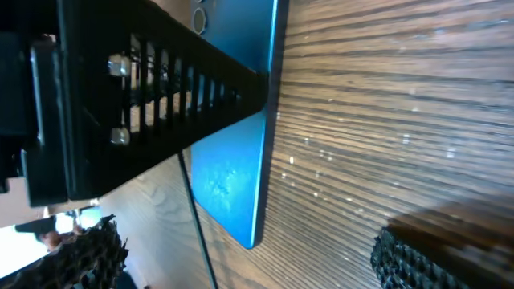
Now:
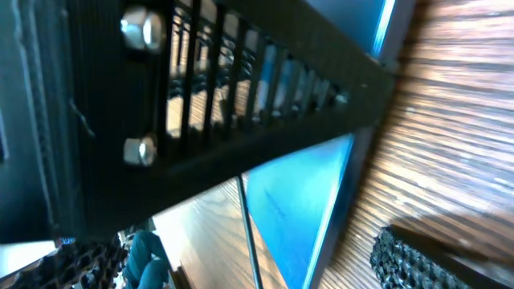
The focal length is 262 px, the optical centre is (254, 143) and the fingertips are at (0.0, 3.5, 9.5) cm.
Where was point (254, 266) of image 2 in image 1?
[205, 259]
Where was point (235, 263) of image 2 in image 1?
[193, 263]
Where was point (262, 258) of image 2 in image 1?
[212, 250]
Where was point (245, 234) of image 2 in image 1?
[196, 232]
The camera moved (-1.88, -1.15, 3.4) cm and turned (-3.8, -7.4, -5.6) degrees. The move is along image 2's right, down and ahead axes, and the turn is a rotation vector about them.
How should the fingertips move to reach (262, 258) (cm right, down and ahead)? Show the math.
Match in image 1: (212, 250)
Lens distortion: small
Without the rotation = (212, 250) rotated by (3.8, 7.4, 5.6) degrees = (238, 226)
Shift in y = 226 - 258 = -32 px
Pixels from centre = 226 - 143 = 83 px
Depth = (focal length * move down - pixels from centre * move ahead) / shift = (262 * (-1.15) - 83 * 3.4) / (-32) = (-301.3 - 282.2) / (-32) = -583.5 / (-32) = 18.2 cm
Right of the camera = (x - centre x) * depth / focal length = (262 - 254) * 18.2 / 262 = 0.6 cm
Down from the camera = (y - centre y) * depth / focal length = (258 - 143) * 18.2 / 262 = 8.0 cm
From the fingertips = (right, down, depth) - fingertips = (0.6, 8.0, 18.2) - (0.0, 3.5, 9.5) = (0.6, 4.5, 8.7) cm
Would the fingertips close on that exact spot? no
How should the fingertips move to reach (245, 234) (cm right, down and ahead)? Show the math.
Match in image 1: (196, 232)
Lens distortion: small
Without the rotation = (196, 232) rotated by (3.8, 7.4, 5.6) degrees = (224, 207)
Shift in y = 207 - 234 = -27 px
Pixels from centre = 207 - 143 = 64 px
Depth = (focal length * move down - pixels from centre * move ahead) / shift = (262 * (-1.15) - 64 * 3.4) / (-27) = (-301.3 - 217.6) / (-27) = -518.9 / (-27) = 19.2 cm
Right of the camera = (x - centre x) * depth / focal length = (245 - 254) * 19.2 / 262 = -0.7 cm
Down from the camera = (y - centre y) * depth / focal length = (234 - 143) * 19.2 / 262 = 6.7 cm
From the fingertips = (right, down, depth) - fingertips = (-0.7, 6.7, 19.2) - (0.0, 3.5, 9.5) = (-0.7, 3.2, 9.7) cm
Would the fingertips close on that exact spot? no
